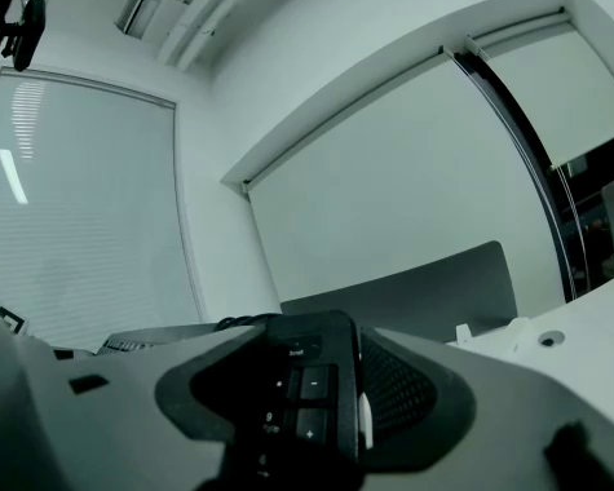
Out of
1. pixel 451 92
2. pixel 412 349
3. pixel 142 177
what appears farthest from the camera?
pixel 142 177

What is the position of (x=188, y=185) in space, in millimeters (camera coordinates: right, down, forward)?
(-511, -251, 740)

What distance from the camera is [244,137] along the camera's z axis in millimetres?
674

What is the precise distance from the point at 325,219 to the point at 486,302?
1.612 ft

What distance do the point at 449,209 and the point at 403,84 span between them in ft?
1.358

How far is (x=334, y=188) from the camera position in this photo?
1.919 feet

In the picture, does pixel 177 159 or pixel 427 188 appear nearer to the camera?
pixel 427 188

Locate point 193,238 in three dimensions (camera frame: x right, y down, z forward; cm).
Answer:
(-48.4, -2.5, 76.6)

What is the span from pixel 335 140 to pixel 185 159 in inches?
25.34

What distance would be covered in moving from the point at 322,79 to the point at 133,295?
101.4cm

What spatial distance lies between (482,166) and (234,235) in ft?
2.939

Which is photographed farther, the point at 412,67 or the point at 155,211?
the point at 155,211

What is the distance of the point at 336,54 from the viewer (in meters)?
0.488

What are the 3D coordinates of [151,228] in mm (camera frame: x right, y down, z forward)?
(-664, -65, 711)

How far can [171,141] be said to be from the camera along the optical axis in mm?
753

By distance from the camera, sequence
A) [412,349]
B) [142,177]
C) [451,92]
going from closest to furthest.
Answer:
[412,349] → [451,92] → [142,177]

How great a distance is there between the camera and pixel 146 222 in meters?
0.696

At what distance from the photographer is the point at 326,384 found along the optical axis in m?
0.093

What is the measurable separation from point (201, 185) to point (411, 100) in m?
0.842

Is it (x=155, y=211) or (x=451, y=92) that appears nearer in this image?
(x=451, y=92)

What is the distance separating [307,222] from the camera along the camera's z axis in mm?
635

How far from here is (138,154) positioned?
2.210 ft

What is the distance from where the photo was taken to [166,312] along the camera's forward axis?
671mm
